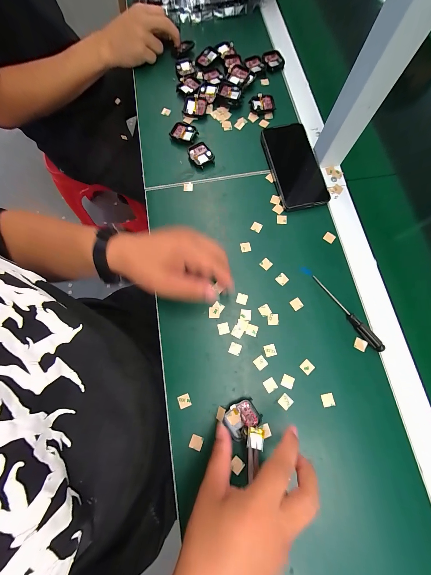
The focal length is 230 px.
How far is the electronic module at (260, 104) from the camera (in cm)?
43.2
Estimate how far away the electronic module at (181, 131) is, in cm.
41.5
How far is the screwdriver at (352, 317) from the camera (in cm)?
32.5
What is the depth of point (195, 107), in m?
0.422
